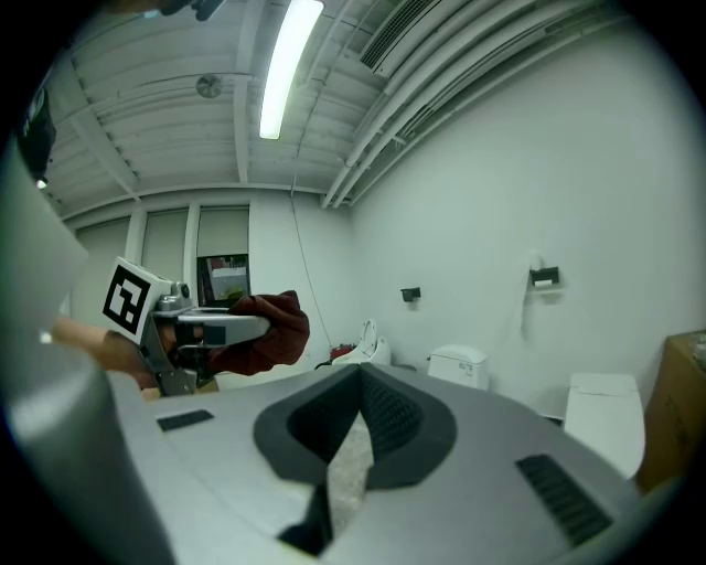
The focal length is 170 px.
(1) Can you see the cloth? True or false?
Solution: true
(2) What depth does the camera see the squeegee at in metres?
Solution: not found
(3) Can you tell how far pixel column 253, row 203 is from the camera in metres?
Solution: around 2.04 m
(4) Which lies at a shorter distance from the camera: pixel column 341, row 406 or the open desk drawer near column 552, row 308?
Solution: not in the image
